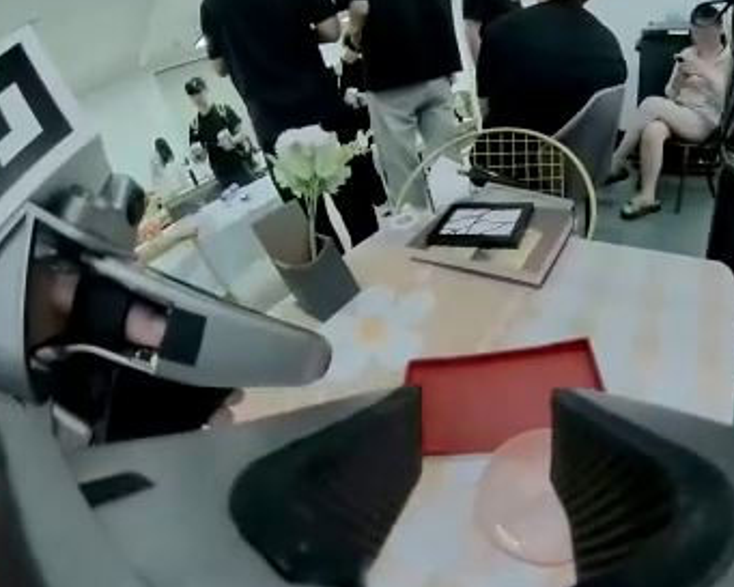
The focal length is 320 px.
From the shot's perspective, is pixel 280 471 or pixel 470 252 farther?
pixel 470 252

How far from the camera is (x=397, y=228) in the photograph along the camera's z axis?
60.9cm

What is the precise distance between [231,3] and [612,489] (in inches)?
54.60

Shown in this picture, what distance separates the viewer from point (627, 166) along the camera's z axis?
1351 mm

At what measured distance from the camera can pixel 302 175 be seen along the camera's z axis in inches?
19.73

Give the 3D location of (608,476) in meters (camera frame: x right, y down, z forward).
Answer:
(0.059, 0.054, 0.070)

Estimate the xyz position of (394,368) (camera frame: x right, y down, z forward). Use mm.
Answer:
(30, 87, 388)

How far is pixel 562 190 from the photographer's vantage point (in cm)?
70.0

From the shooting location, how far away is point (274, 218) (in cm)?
48.4

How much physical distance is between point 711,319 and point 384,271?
18.43 inches

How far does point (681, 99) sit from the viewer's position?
0.967 meters

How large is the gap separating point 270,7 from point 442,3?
0.621 metres

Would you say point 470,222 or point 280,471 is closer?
point 280,471

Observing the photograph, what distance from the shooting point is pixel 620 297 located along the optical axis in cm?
30.9

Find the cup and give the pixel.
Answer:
[511, 506]

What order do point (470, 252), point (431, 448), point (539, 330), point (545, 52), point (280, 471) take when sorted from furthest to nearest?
1. point (545, 52)
2. point (470, 252)
3. point (539, 330)
4. point (431, 448)
5. point (280, 471)

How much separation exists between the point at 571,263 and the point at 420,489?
1.093 ft

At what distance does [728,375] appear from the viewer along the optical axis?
7.21 inches
